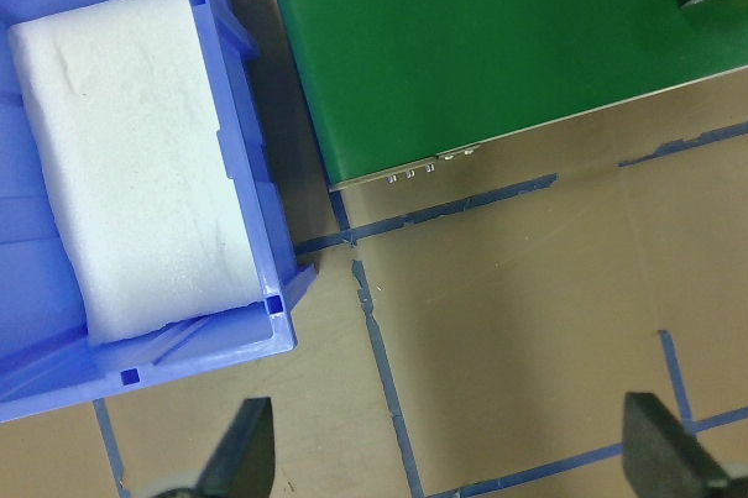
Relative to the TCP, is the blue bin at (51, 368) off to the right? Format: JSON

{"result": false}

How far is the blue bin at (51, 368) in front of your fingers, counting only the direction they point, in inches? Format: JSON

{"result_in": 9.2}

